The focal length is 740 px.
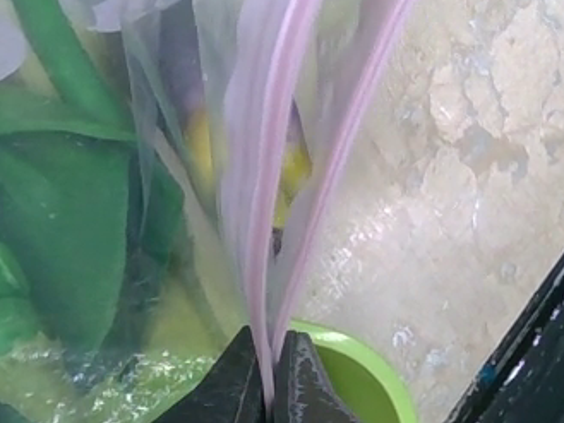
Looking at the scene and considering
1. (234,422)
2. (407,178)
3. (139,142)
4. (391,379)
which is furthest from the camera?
(407,178)

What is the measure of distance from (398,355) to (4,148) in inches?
10.93

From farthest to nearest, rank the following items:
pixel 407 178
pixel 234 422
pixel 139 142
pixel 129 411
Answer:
pixel 407 178 > pixel 139 142 > pixel 129 411 > pixel 234 422

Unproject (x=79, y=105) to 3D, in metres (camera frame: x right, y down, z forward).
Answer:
(-0.051, -0.027, 0.188)

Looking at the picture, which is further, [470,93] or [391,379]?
[470,93]

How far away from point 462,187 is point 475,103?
0.162ft

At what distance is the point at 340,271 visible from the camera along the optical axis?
1.314ft

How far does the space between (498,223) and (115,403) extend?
1.044 ft

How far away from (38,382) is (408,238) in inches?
11.10

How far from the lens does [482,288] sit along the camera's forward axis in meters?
0.424

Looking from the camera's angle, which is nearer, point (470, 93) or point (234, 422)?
point (234, 422)

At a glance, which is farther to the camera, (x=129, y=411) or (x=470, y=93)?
(x=470, y=93)

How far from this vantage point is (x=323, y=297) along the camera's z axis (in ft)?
1.306

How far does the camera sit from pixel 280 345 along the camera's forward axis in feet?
0.417

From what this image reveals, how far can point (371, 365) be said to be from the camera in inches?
12.59

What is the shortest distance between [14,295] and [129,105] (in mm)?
53

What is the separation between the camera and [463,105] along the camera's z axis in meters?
0.421

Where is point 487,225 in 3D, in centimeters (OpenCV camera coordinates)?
(12.0, 0.8, 42.5)

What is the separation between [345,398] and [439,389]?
9.0 centimetres

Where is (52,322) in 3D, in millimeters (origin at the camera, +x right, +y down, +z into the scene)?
(-51, 25, 165)

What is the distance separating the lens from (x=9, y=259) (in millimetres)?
173

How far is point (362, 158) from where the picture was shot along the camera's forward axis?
403 millimetres

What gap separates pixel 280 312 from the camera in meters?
0.126
